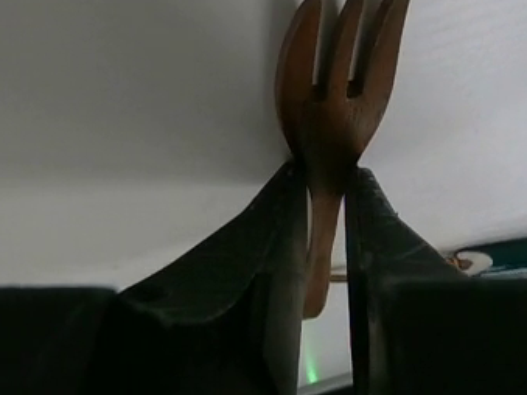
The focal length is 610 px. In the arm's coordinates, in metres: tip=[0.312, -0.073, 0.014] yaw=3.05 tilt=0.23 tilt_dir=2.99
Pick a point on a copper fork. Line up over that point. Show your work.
Copper fork: at (331, 111)
Where the gripper would land: (322, 171)
Gap right in the picture ~ 0.002 m
Gap up in the picture ~ 0.029 m
Picture right, in the arm's axes = (cos(yaw), sin(yaw)) = (cos(3.05), sin(3.05)) = (-0.996, 0.091)
Picture up, in the arm's axes = (-sin(yaw), cos(yaw)) = (-0.091, -0.996)
Move = gap right * picture right + gap up * picture up = 0.002 * (-0.996, 0.091) + 0.029 * (-0.091, -0.996) = (-0.005, -0.029) m
Target = tip + move = (0.312, -0.073) + (-0.005, -0.029) = (0.307, -0.102) m
Distance to move = sqrt((-0.005)**2 + (-0.029)**2) = 0.029 m
Lined up already (within 0.02 m)? 0.029 >= 0.02, so no
